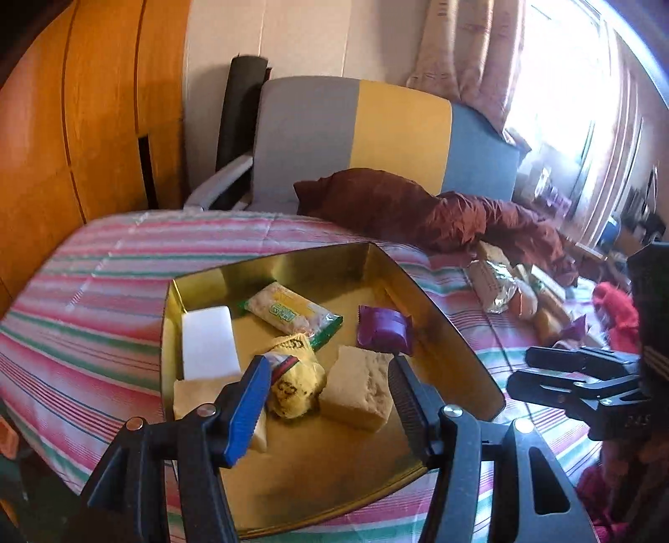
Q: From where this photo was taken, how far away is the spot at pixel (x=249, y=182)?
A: 100.0 centimeters
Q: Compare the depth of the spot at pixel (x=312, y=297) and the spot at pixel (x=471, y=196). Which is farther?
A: the spot at pixel (x=471, y=196)
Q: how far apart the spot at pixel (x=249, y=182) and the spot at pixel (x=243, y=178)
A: 3.4 centimeters
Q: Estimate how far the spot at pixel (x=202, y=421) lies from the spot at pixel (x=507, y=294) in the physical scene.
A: 39.5 centimeters
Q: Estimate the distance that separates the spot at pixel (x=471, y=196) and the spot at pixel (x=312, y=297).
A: 38.2 centimeters
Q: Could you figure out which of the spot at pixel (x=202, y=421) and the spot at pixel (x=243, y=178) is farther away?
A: the spot at pixel (x=243, y=178)
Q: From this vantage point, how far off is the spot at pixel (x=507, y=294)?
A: 31.4 centimeters
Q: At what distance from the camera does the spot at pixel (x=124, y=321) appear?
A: 26.7 centimeters
